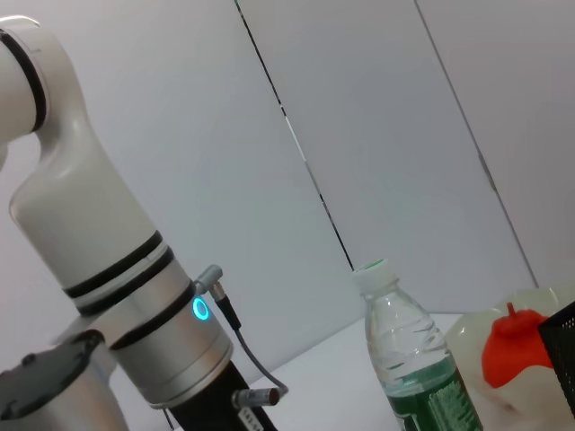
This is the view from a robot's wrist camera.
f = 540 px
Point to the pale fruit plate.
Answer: (468, 337)
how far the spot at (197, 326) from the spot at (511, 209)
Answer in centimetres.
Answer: approximately 43.1 centimetres
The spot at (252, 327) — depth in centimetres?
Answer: approximately 93.4 centimetres
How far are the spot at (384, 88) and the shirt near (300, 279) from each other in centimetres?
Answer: not in frame
